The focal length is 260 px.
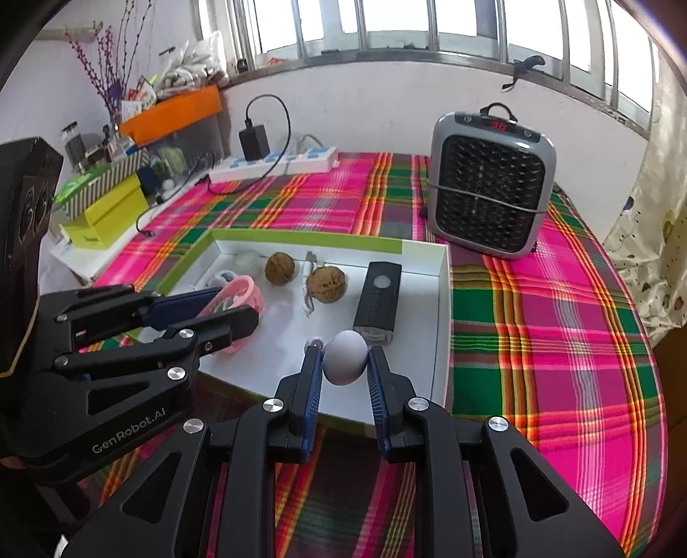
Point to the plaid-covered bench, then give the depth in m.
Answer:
(558, 309), 0.181 m

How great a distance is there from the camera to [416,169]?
400mm

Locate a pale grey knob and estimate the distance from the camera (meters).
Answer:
[345, 357], 0.108 meters

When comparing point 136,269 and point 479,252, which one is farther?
point 136,269

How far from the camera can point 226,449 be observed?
0.204 feet

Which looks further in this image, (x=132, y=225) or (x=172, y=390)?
(x=132, y=225)

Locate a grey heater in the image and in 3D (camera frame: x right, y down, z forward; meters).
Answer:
(490, 184), at (0.125, -0.087, 0.185)

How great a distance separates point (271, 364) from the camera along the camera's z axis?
180 mm

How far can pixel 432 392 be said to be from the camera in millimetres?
150

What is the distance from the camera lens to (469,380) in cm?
15.6

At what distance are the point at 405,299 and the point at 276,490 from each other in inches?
6.57

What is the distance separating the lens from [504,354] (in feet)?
0.536

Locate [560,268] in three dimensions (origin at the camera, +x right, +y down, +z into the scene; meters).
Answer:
(0.239, -0.022, 0.216)

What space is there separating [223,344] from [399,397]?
85 mm

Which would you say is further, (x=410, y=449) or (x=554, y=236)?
(x=554, y=236)

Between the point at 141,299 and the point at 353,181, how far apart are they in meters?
0.336

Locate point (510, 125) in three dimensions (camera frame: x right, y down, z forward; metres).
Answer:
(0.138, -0.133, 0.153)

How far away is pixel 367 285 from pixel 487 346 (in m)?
0.102

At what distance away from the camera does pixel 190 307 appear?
135 mm

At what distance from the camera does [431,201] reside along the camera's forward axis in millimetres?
233
